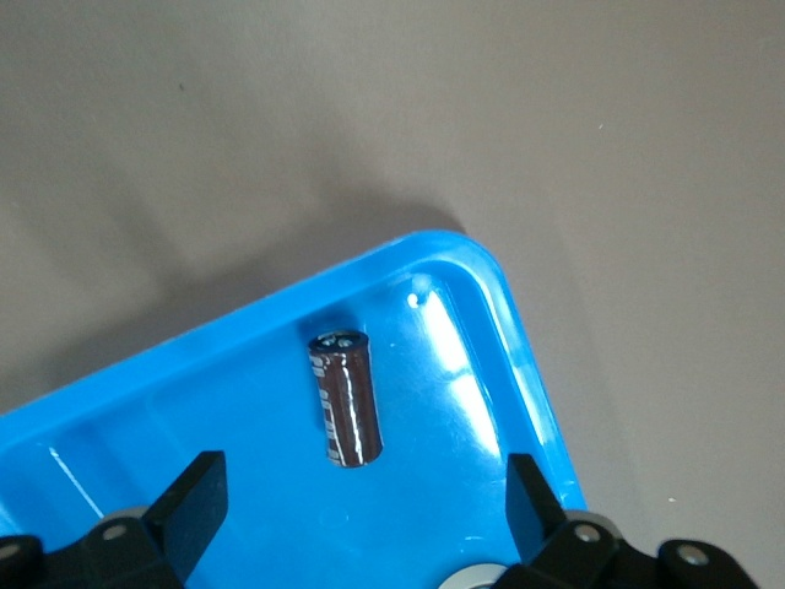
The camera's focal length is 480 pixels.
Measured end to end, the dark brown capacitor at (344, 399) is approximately 0.066 m.
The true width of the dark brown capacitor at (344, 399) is 0.025 m.
